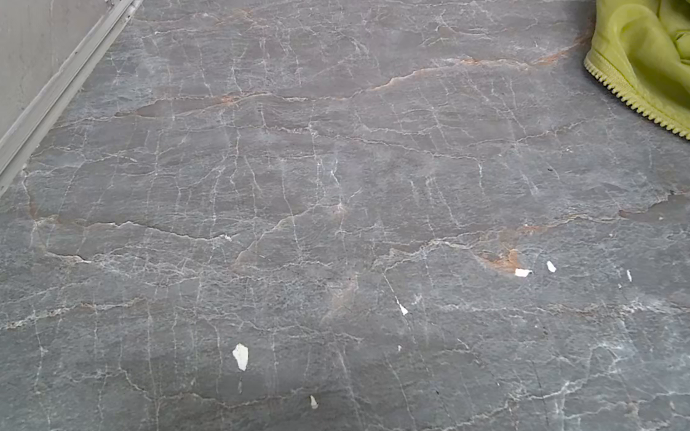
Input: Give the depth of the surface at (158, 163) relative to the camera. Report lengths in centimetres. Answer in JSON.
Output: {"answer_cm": 22.3}
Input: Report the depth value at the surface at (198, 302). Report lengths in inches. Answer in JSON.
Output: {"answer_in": 6.9}
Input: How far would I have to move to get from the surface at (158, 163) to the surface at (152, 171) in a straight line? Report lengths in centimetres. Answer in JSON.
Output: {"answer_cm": 0.6}
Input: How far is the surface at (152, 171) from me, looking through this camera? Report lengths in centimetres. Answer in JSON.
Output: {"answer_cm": 22.0}
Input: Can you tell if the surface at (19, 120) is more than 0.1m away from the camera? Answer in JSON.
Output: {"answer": true}
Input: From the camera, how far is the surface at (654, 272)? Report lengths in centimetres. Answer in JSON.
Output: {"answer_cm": 20.2}
